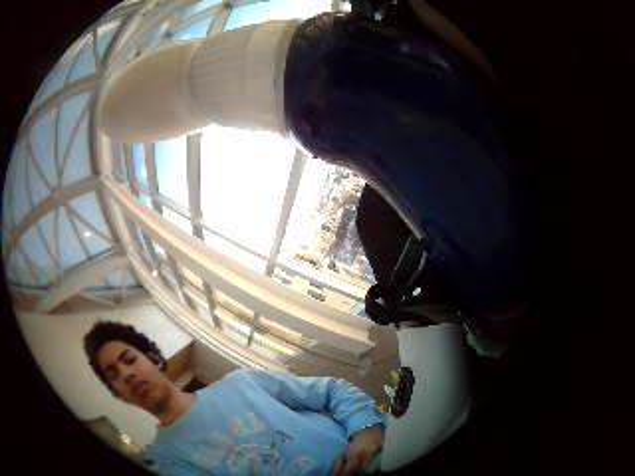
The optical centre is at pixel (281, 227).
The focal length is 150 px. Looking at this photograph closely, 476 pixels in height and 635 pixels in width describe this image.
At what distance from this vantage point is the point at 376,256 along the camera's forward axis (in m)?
0.432

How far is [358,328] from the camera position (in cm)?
111.7

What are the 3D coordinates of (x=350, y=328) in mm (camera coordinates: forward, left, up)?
(1110, -597, -880)

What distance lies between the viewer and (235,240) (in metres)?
1.822

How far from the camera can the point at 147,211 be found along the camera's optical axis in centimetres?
184.4

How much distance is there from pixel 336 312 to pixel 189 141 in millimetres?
2301

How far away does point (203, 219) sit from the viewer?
202.7cm

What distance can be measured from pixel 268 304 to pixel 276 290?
0.182 meters

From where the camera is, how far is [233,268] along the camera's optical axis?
1502 millimetres

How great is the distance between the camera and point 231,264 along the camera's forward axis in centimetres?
150.6

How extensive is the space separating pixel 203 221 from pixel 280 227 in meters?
1.232

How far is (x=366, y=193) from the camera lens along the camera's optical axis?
19.31 inches

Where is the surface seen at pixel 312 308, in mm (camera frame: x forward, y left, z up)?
(1244, -274, -718)

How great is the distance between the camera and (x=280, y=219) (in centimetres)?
137.6

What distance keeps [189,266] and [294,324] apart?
48.82 inches

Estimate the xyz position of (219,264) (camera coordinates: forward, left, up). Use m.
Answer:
(1.529, 0.657, -0.396)
